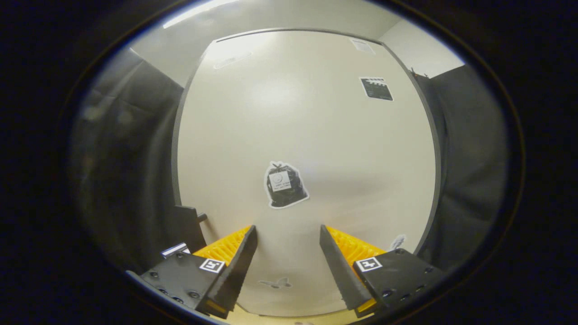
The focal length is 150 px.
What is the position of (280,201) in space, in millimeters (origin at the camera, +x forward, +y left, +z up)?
(155, 13, -42)

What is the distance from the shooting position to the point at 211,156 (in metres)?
0.17

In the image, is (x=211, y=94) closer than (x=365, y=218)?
No

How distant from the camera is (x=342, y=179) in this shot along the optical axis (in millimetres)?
151

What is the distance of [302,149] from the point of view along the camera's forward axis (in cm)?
15.8

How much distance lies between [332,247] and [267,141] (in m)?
0.14

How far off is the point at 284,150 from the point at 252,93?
107 mm

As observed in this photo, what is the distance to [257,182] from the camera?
16.0 centimetres

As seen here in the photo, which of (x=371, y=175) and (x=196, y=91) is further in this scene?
(x=196, y=91)

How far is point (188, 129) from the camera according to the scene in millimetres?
178

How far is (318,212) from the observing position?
0.15m

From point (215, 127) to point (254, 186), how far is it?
0.11 m

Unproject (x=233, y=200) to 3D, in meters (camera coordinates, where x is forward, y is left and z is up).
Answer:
(0.160, 0.070, -0.043)

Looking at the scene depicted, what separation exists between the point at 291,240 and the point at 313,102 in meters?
0.19

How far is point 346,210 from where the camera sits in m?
0.15

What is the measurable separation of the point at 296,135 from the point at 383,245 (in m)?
0.19

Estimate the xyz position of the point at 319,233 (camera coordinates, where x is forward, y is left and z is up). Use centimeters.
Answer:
(14.9, -2.9, -8.3)

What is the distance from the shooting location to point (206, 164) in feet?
0.55

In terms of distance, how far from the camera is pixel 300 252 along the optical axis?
14.8 cm

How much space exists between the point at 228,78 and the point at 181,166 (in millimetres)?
175
